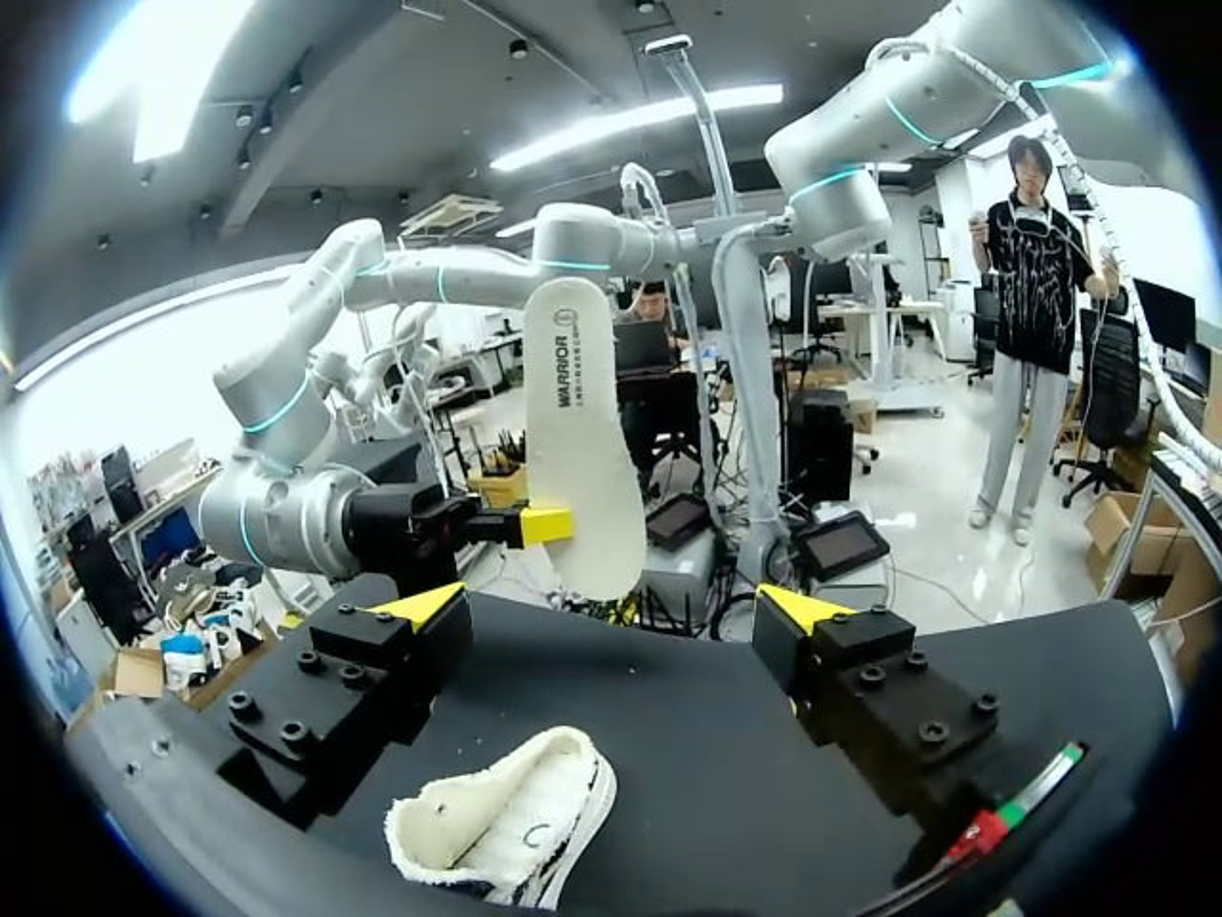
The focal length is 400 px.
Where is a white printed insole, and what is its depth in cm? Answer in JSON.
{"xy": [579, 467], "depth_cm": 29.5}
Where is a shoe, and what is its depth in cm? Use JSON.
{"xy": [558, 774], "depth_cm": 24.5}
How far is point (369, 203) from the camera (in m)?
3.68
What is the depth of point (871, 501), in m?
1.69
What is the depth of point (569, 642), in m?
0.41
